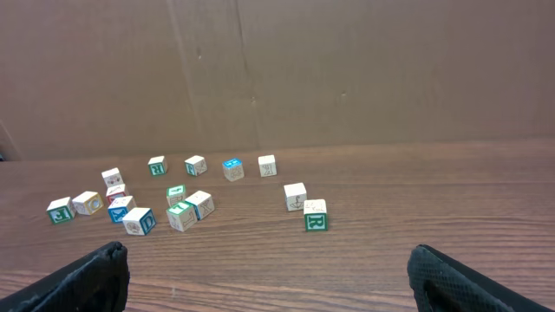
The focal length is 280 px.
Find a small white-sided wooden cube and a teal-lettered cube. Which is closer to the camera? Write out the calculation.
Small white-sided wooden cube: pixel (296, 191), depth ~ 41.9 cm
Teal-lettered cube: pixel (315, 206), depth ~ 37.8 cm
Depths: 37.8 < 41.9
Closer to the camera: teal-lettered cube
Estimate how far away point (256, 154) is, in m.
0.639
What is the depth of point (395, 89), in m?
0.559
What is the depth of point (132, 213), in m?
0.424
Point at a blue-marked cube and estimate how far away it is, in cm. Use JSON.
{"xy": [122, 204], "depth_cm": 45.1}
